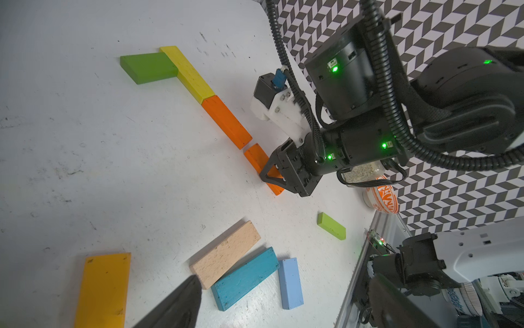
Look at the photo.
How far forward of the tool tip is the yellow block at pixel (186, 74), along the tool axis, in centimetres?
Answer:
25.4
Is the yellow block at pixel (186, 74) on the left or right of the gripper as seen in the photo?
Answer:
left
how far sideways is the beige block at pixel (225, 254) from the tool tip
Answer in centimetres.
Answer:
6.2 to the left
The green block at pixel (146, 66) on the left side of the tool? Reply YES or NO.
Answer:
YES
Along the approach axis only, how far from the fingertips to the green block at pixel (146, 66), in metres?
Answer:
0.219
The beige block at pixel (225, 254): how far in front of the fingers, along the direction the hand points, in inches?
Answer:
3.8
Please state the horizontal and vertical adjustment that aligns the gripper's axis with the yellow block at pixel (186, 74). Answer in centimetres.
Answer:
13.7 to the left, then 8.9 up
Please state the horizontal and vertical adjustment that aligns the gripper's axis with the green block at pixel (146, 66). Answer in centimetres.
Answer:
17.4 to the left, then 9.8 up
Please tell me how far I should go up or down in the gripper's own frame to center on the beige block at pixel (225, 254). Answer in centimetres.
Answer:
9.5 down
